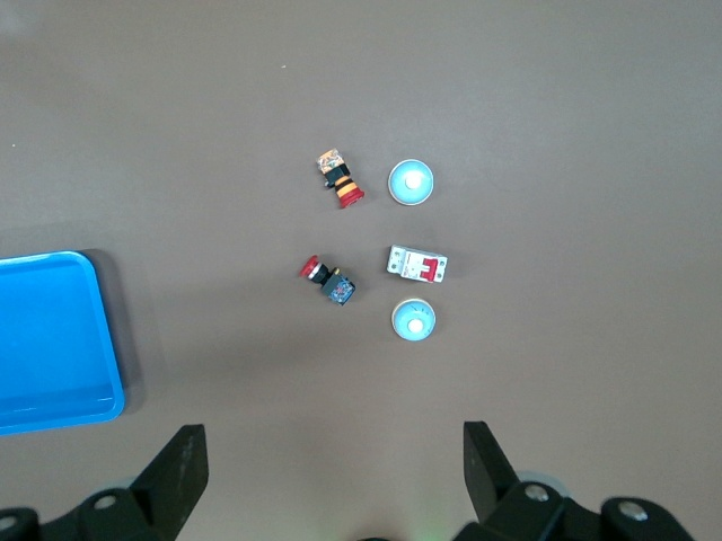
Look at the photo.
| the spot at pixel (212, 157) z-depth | 62.4 centimeters |
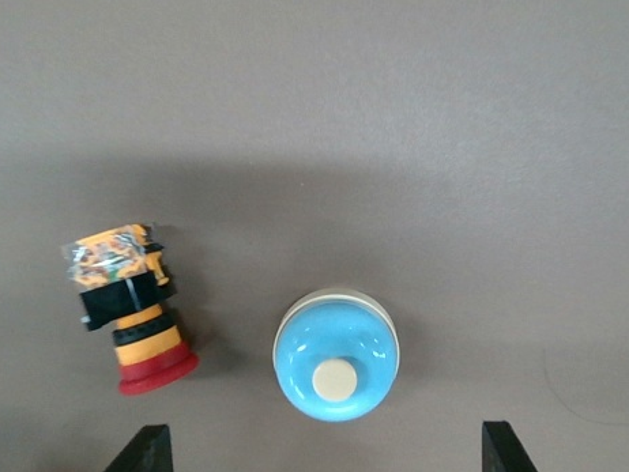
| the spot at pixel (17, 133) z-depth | 26.8 centimeters |
